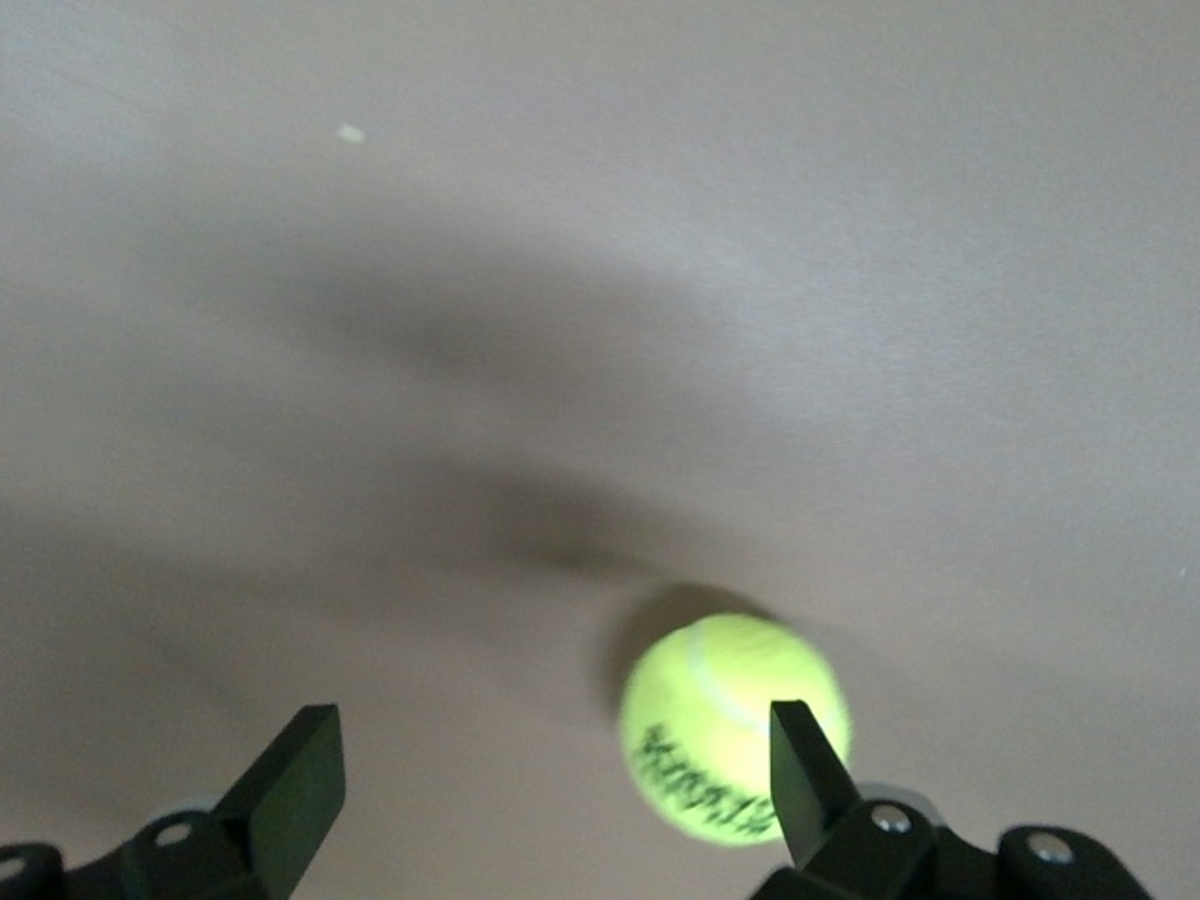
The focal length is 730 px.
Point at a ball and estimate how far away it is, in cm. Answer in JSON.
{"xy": [702, 689], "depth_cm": 20.2}
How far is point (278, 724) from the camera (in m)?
0.268
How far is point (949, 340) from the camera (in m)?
0.228
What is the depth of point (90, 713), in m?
0.271
